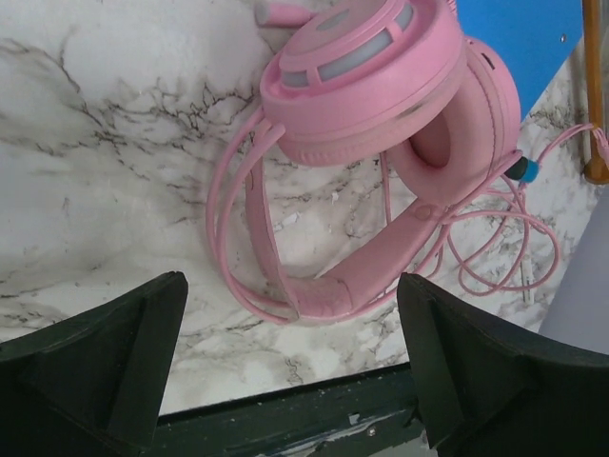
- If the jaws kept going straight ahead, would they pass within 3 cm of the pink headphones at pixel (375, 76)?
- no
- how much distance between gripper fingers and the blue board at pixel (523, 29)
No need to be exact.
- My estimate: 33 cm.
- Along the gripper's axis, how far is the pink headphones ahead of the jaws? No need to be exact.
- About 6 cm along the axis.
